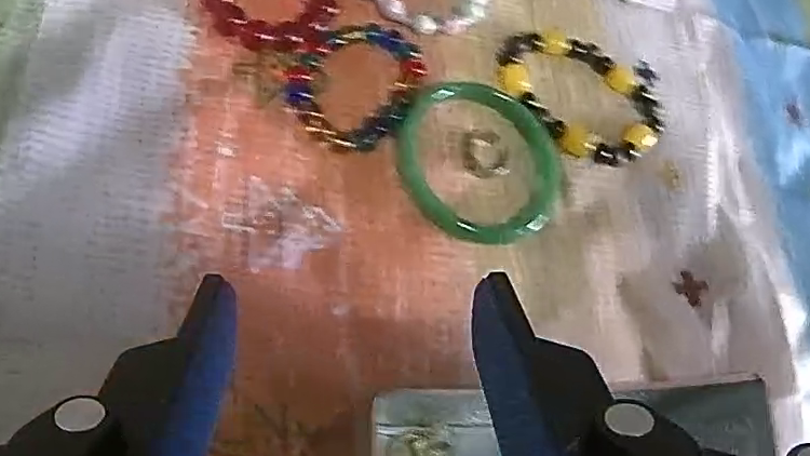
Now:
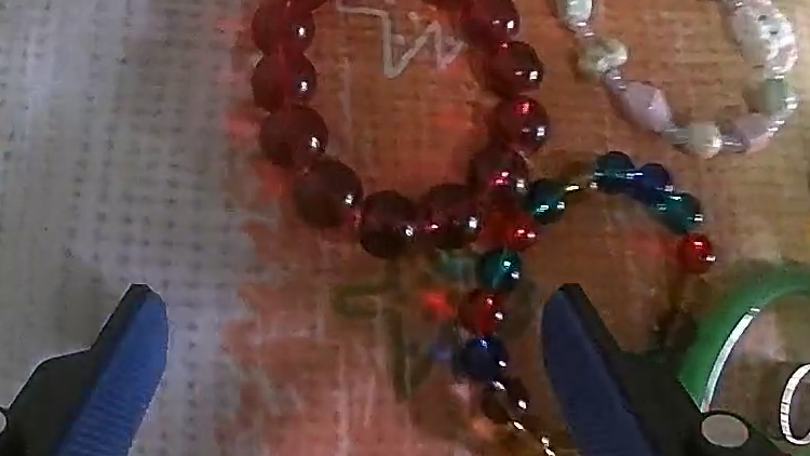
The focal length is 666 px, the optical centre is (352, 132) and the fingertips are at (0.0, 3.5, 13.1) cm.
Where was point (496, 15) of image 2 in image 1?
out of view
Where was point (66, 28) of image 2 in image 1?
out of view
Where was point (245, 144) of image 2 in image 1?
[195, 3]
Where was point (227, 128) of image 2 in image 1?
out of view
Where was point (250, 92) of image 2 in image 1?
out of view
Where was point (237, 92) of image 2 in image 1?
out of view
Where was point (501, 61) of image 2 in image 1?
out of view
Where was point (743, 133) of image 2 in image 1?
[450, 26]
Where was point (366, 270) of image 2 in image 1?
[246, 56]
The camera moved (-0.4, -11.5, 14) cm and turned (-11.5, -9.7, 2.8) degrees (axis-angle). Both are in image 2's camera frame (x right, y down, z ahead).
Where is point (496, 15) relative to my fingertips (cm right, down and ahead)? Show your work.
In image 1: out of view, so can't triangulate
Estimated depth ≈ 14.9 cm
Right of the camera = (x − centre x) × depth ÷ focal length = (496 − 352) × 14.9 ÷ 666 = 3.2 cm
Down from the camera = (y − centre y) × depth ÷ focal length = (15 − 132) × 14.9 ÷ 666 = -2.6 cm
From the fingertips = (right, down, depth) − fingertips = (3.2, -2.6, 14.9) − (0.0, 3.5, 13.1) = (3.2, -6.1, 1.8) cm
If I closed now, would that point be between the fingertips? no
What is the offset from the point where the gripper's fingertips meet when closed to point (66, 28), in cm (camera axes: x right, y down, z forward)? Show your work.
In image 1: out of view, so can't triangulate
Estimated depth ≈ 13.9 cm
Right of the camera ≈ -6.5 cm
Down from the camera ≈ -2.3 cm
From the fingertips = (right, down, depth) − fingertips = (-6.5, -2.3, 13.9) − (0.0, 3.5, 13.1) = (-6.5, -5.8, 0.8) cm
If I closed now, would that point be between the fingertips? no
